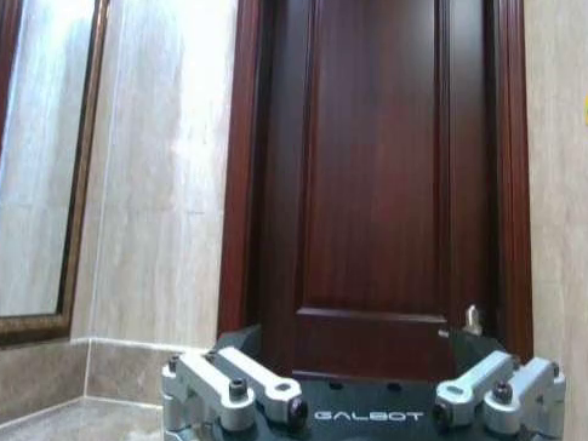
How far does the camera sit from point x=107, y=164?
1.273 m.
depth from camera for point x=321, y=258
1.195 m.
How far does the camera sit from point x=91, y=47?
1.181 m.
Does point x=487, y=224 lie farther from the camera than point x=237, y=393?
Yes.
